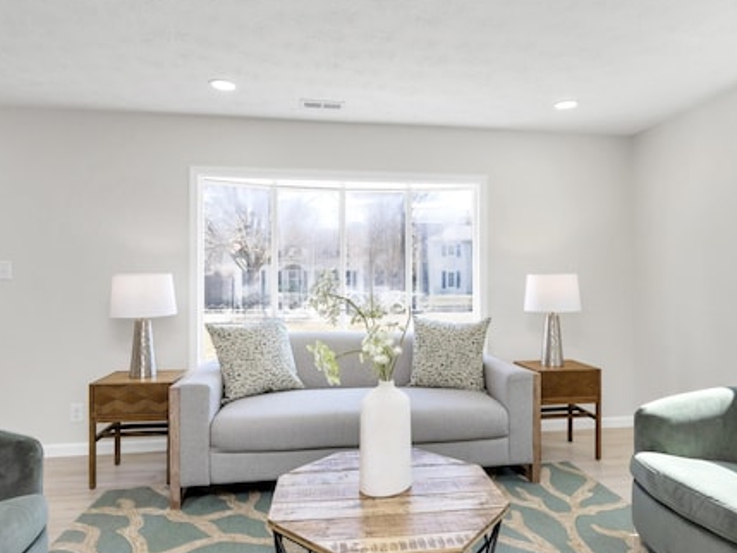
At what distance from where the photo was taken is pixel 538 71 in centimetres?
287

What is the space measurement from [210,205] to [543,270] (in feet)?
8.74

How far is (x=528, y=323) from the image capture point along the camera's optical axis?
4066 mm

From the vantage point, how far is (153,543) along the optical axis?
2356 mm

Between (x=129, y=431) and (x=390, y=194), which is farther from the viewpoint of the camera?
(x=390, y=194)

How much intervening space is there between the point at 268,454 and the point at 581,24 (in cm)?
268

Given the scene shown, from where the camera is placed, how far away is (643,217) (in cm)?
406

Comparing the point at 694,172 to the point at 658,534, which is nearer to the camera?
the point at 658,534

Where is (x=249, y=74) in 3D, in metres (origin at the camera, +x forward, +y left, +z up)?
(2.92, 0.68, 1.16)

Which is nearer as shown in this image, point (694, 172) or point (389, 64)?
point (389, 64)

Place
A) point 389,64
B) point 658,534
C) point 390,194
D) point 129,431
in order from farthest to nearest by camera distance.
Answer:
point 390,194 → point 129,431 → point 389,64 → point 658,534

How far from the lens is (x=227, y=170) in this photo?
12.3 feet

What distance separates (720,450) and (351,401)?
184 cm

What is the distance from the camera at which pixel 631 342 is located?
4166 mm

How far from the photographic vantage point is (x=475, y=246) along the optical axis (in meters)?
4.10

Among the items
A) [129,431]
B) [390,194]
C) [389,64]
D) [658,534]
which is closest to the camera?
[658,534]

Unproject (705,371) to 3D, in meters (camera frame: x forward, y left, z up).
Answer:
(3.43, -2.29, -0.65)

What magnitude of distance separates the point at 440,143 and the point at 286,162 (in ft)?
3.98

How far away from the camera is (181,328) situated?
12.1ft

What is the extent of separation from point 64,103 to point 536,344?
3.85 metres

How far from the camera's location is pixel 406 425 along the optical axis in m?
1.93

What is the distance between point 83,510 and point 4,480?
901 mm

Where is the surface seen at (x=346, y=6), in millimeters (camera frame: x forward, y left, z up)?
(2184, 96, 1169)
